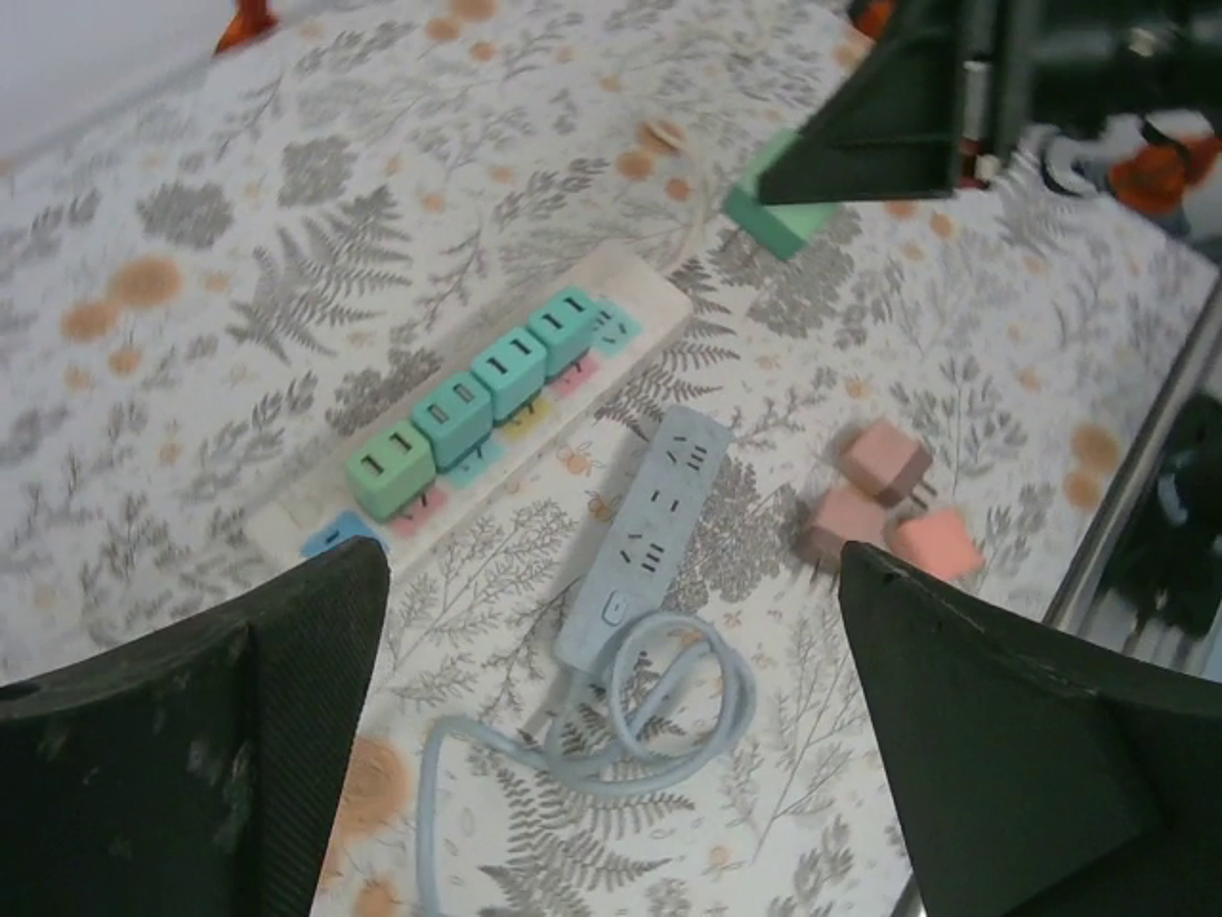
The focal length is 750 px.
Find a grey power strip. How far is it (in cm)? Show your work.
Location: (631, 577)
Edge pixels: (611, 529), (680, 562)
Apparent size = √((680 - 611)² + (562 - 529)²) = 76 px
Actual size ≈ 4.3 cm
Distance from the camera = focal length × actual size / apparent size = 750 × 4.3 / 76 = 42.4 cm
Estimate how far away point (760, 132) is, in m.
0.620
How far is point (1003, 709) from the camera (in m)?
0.086
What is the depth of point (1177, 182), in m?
0.674
